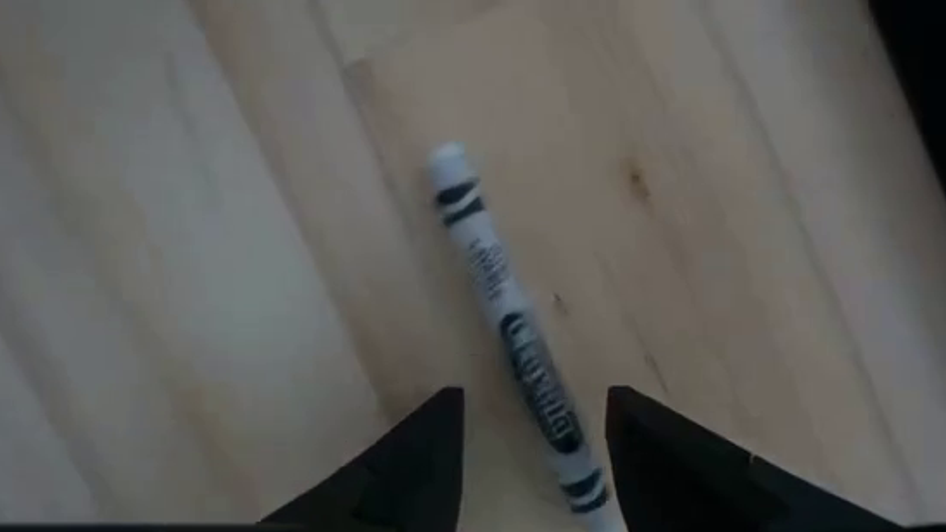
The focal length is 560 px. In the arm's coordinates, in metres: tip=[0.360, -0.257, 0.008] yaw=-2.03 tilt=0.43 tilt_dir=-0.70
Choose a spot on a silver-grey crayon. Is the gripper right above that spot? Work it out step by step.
Silver-grey crayon: pixel (517, 344)
Going straight down, the gripper lands at: (535, 402)
Gap right in the picture: about -0.004 m
Gap up in the picture: about 0.013 m
Picture right, in the arm's axes = (cos(yaw), sin(yaw)) = (cos(-2.03), sin(-2.03)) = (-0.443, -0.896)
Picture up, in the arm's axes = (-sin(yaw), cos(yaw)) = (0.896, -0.443)
Move = gap right * picture right + gap up * picture up = -0.004 * (-0.443, -0.896) + 0.013 * (0.896, -0.443) = (0.013, -0.002) m
Goal = tip + move = (0.360, -0.257) + (0.013, -0.002) = (0.373, -0.259) m
Length of the move = sqrt(0.013^2 + (-0.002)^2) = 0.013 m
Lined up (within 0.02 m)? 0.013 < 0.02, so yes
